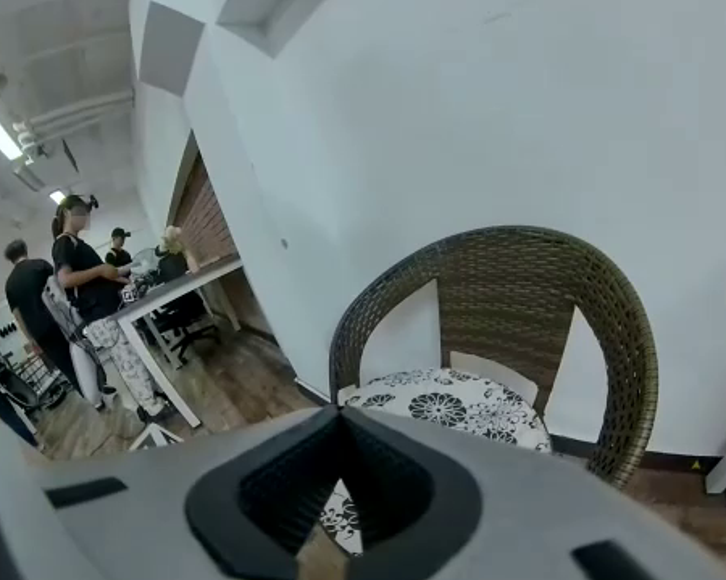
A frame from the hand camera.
Relative to the camera, the point at x=166, y=311 sits at a depth of 76 inches.
In camera coordinates, the cushion at x=450, y=408 has a depth of 17 inches.
Relative to the camera, the desk at x=178, y=287 sits at a depth of 40 inches.
The point at x=163, y=168 is farther from the camera than the point at x=413, y=306 by 32 inches.
